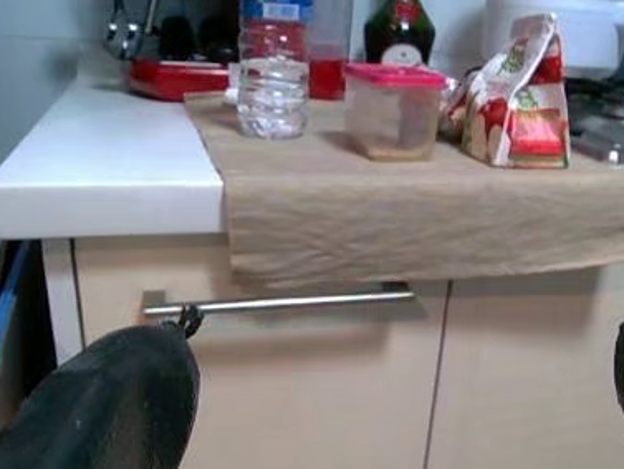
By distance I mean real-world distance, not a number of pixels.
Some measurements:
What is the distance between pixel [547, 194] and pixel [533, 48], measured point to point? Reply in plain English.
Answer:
In the real scene, pixel [547, 194] and pixel [533, 48] are separated by 11.6 cm, point to point.
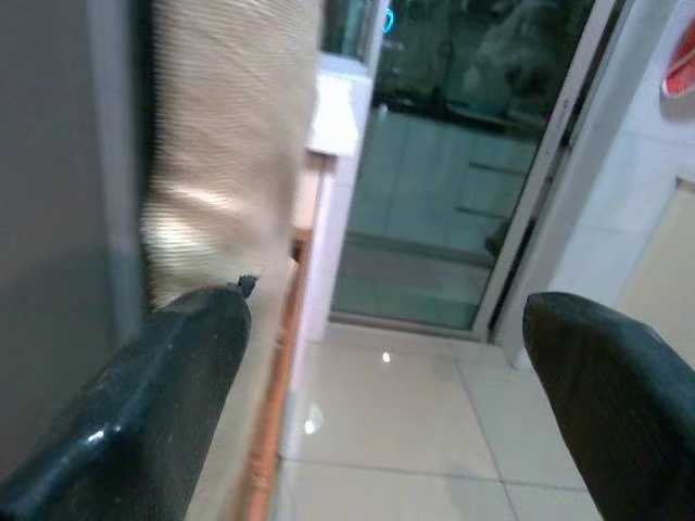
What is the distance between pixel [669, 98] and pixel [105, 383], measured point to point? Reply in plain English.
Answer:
In the real scene, pixel [669, 98] and pixel [105, 383] are separated by 137.6 cm, point to point.
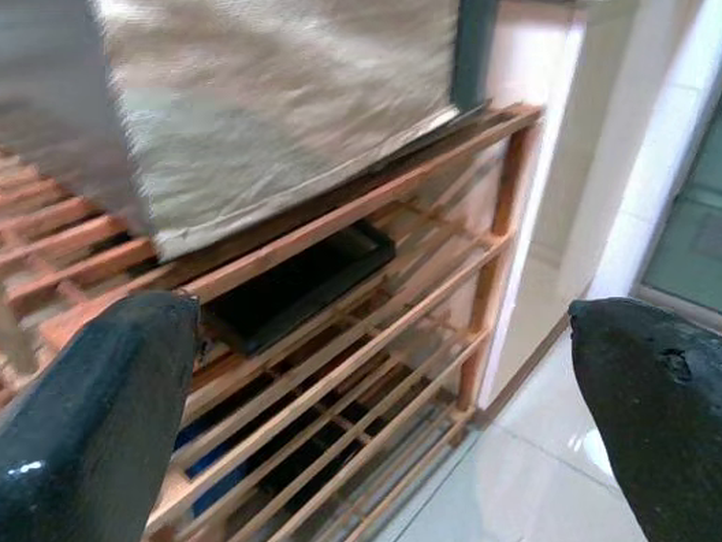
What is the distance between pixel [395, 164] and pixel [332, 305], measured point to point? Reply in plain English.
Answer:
In the real scene, pixel [395, 164] and pixel [332, 305] are separated by 20.3 cm, point to point.
